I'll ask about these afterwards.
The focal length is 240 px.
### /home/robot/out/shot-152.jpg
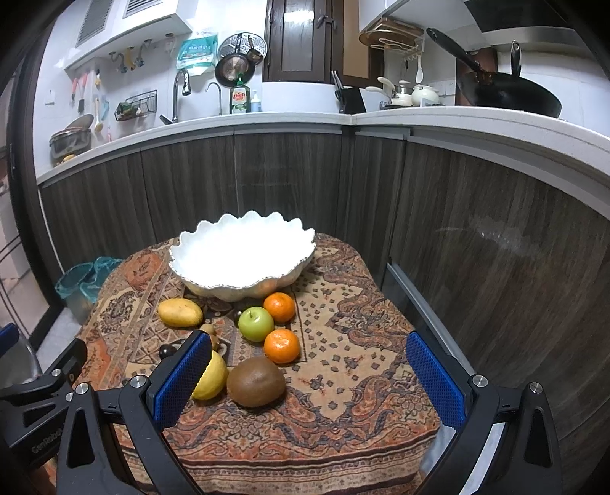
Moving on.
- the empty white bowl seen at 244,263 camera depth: 0.480m
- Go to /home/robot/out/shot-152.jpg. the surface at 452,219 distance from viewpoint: 0.354m
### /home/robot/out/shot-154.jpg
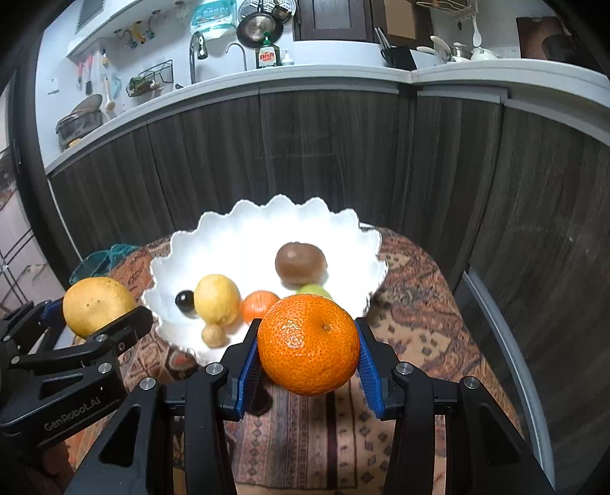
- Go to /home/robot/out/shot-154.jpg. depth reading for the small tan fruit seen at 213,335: 0.211m
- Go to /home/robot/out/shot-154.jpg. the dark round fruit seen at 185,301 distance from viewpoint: 0.242m
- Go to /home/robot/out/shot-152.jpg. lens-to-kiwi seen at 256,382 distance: 0.212m
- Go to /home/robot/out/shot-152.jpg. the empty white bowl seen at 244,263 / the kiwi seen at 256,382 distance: 0.304m
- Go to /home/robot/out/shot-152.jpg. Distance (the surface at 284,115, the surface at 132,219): 0.772m
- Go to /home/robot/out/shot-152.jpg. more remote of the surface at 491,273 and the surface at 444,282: The surface at 444,282
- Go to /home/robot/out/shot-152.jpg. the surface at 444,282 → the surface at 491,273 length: 0.123m
